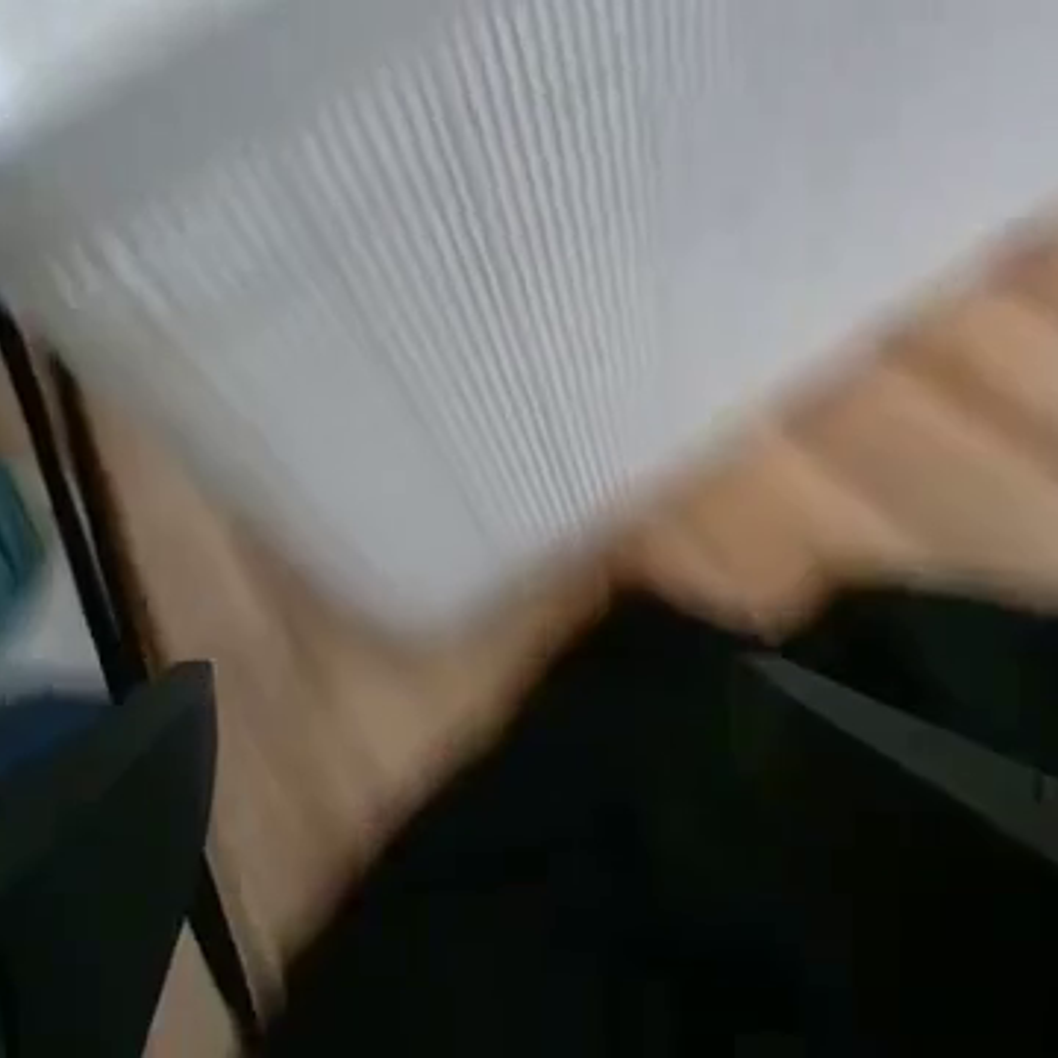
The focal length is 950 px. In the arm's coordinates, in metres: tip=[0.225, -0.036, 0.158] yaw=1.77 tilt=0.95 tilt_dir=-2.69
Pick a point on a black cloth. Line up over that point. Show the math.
Black cloth: at (553, 927)
Spot straight below the gripper: (652, 923)
Error right in the picture: about -0.026 m
Error up in the picture: about 0.000 m
Picture right, in the arm's axes = (cos(yaw), sin(yaw)) = (cos(1.77), sin(1.77)) = (-0.198, 0.980)
Picture up, in the arm's axes = (-sin(yaw), cos(yaw)) = (-0.980, -0.198)
Move = error right * picture right + error up * picture up = -0.026 * (-0.198, 0.980) + 0.000 * (-0.980, -0.198) = (0.005, -0.025) m
New position = tip + move = (0.225, -0.036) + (0.005, -0.025) = (0.230, -0.061) m
Distance to move = sqrt(0.005^2 + (-0.025)^2) = 0.025 m
Lined up already (within 0.02 m)? 0.025 >= 0.02, so no
